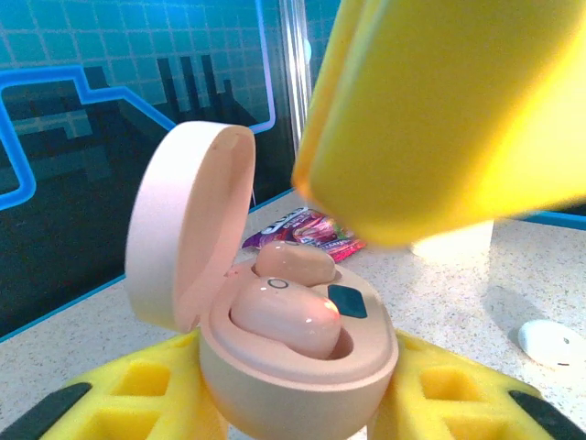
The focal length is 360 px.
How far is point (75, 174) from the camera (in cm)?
49.1
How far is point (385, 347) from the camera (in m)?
0.064
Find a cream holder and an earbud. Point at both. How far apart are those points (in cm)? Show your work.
Cream holder: pixel (277, 393), depth: about 5.3 cm
Earbud: pixel (277, 309), depth: about 6.3 cm
Gap in the image plane: about 1.0 cm
Depth gap = 6.3 - 5.3 = 1.0 cm
Straight-line distance = sqrt(gap in the image plane^2 + depth gap^2) = sqrt(1.0^2 + 1.0^2) = 1.4 cm
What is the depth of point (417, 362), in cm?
6.7
